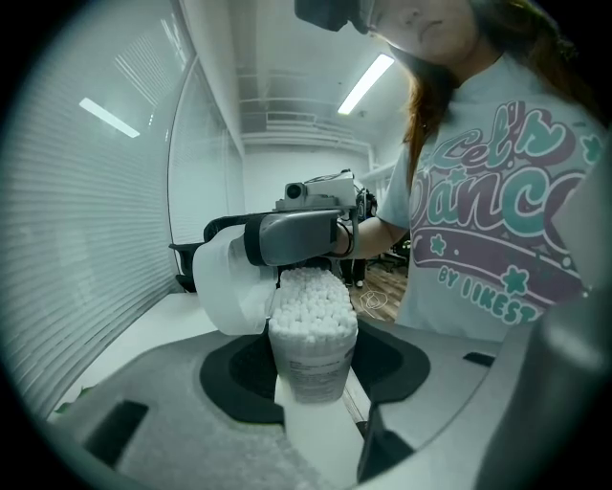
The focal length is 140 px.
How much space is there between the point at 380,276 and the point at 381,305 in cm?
89.9

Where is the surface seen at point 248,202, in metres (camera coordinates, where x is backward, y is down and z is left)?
(-2.549, -0.820, 1.198)

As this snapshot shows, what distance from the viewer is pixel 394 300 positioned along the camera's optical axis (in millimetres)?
1594

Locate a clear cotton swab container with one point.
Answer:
[311,349]

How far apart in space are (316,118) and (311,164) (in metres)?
0.942

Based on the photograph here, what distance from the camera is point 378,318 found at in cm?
135.8

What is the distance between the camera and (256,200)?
259.5cm

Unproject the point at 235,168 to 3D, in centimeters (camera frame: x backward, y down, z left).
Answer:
(-190.7, -117.4, 115.5)

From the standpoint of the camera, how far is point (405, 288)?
1.822 m

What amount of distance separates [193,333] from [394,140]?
3.858 meters

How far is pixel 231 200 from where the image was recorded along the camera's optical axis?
5.595 feet

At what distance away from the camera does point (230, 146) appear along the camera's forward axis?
1630 mm

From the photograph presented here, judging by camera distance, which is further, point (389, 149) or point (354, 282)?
point (389, 149)

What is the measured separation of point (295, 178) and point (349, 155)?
1.485m

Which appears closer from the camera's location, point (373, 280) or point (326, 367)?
point (326, 367)

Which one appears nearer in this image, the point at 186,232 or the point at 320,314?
the point at 320,314

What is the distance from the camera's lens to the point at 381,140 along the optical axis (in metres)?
2.761

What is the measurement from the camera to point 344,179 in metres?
0.148
